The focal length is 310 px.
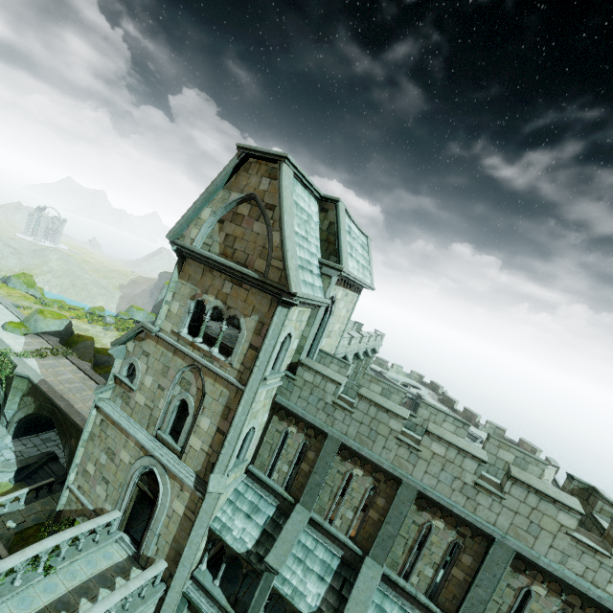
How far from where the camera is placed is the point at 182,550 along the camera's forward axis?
12.2m

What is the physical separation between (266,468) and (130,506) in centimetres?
618

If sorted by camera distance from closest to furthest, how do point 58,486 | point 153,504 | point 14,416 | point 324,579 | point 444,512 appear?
point 444,512
point 324,579
point 153,504
point 58,486
point 14,416

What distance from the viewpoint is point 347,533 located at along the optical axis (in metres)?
12.4

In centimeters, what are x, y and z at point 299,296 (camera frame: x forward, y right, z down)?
(1097, -26, -36)

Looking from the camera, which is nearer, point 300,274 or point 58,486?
point 300,274

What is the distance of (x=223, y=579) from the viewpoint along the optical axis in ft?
44.6

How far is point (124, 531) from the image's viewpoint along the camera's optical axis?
1374 centimetres

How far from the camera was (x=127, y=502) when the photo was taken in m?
13.6

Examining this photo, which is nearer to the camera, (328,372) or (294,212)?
(294,212)

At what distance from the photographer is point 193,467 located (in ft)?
41.2

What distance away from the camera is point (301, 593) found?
11.6 meters

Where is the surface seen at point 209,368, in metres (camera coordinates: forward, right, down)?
(12.44, -3.95, 2.51)

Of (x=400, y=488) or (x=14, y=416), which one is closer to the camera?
(x=400, y=488)

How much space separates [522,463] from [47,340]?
3511 cm

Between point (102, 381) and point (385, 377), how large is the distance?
118ft

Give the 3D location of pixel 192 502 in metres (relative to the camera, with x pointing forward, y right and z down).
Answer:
(12.20, -4.52, 7.79)

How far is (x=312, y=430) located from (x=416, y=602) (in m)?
6.90

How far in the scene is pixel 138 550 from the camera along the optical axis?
1320 centimetres

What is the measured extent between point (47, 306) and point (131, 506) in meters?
45.0

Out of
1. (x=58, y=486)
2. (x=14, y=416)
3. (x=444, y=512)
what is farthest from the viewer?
(x=14, y=416)

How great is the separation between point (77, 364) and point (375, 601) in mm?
26244

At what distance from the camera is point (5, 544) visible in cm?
1568
